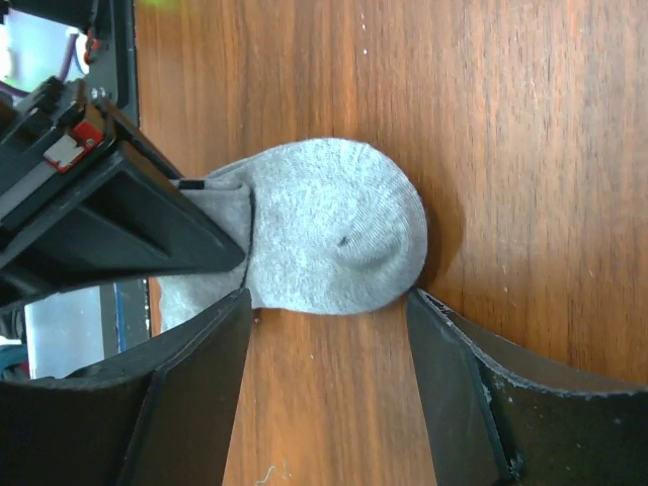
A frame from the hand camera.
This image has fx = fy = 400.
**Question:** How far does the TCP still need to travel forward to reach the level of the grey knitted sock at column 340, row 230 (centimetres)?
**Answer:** about 2.5 cm

